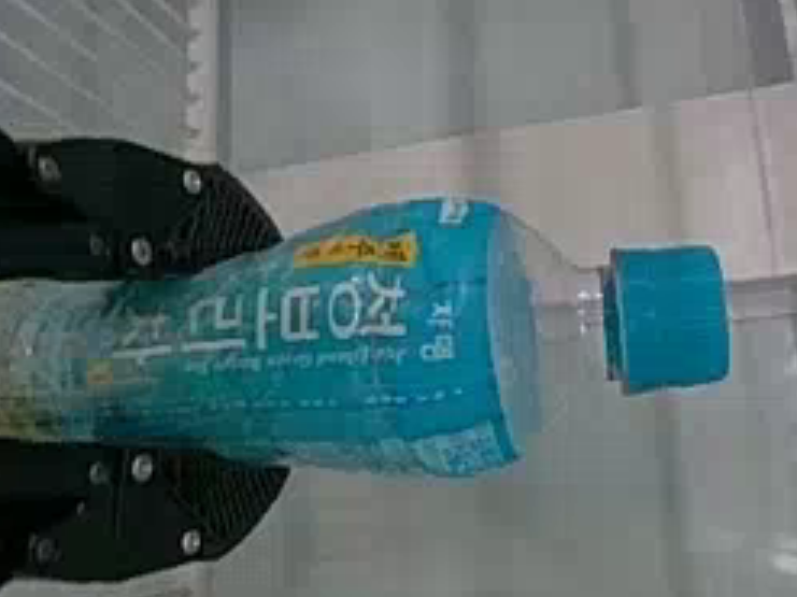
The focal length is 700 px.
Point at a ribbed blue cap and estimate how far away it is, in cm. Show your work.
Position in the image: (669, 317)
Opposite edges: (664, 250), (671, 385)
Span in pixels = √((671 - 664)² + (385 - 250)²) = 135 px
Real span ≈ 2.6 cm
Distance = focal length · real span / span in pixels = 700 · 2.6 / 135 = 13.5 cm
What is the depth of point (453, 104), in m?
0.34
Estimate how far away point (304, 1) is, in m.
0.37
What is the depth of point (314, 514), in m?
0.32
